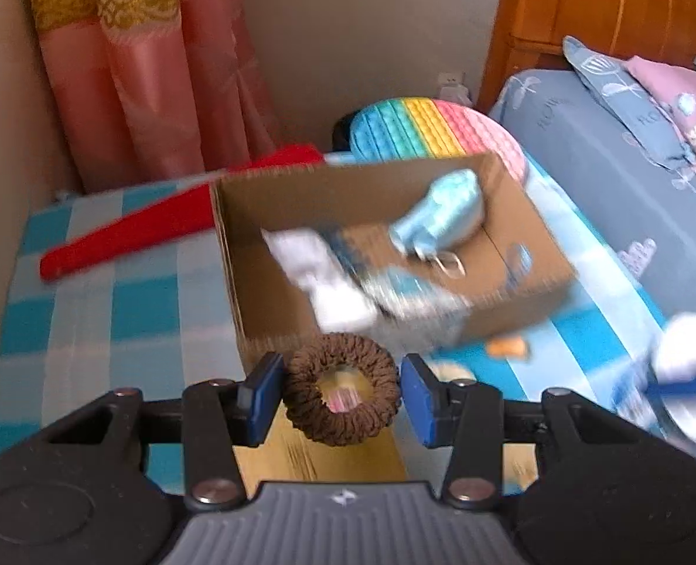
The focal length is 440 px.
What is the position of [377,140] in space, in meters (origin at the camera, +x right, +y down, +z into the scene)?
(0.031, -0.151, 0.447)

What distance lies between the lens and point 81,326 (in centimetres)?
28.9

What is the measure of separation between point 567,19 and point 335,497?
47.08 inches

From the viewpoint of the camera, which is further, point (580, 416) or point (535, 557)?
point (580, 416)

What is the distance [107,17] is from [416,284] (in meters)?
0.376

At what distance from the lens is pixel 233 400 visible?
104 millimetres

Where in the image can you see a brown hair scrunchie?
(342, 390)

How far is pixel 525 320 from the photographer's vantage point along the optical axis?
0.985 ft

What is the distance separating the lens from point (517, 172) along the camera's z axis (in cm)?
43.3

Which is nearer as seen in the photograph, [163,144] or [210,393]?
[210,393]

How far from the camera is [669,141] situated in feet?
2.369

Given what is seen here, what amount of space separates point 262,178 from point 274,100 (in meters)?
0.864

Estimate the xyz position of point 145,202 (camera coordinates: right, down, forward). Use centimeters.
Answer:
(-19.0, -7.4, 37.4)

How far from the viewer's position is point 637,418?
0.237 metres

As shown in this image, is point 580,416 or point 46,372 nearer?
point 580,416

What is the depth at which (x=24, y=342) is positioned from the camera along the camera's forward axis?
273 mm

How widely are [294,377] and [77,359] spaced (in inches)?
8.87

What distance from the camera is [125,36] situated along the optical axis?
1.066 feet
